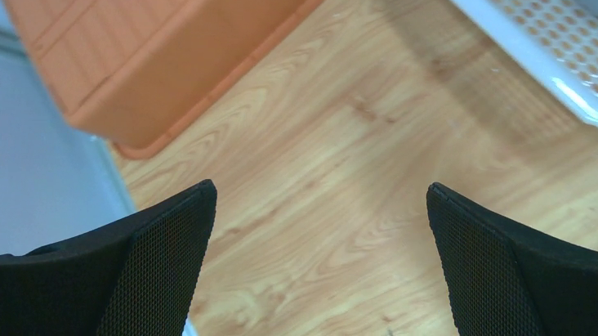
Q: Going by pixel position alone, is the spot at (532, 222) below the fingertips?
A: Yes.
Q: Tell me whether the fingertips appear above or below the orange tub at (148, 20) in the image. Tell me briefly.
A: In the image, the fingertips are below the orange tub at (148, 20).
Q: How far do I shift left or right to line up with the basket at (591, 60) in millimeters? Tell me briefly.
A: 252 millimeters right, more or less.
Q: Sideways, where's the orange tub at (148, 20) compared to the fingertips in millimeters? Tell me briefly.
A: Something like 182 millimeters left.
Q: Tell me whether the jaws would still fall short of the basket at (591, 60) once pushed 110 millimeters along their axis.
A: Yes
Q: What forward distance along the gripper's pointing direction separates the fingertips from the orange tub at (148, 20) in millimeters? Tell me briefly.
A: Still 242 millimeters.
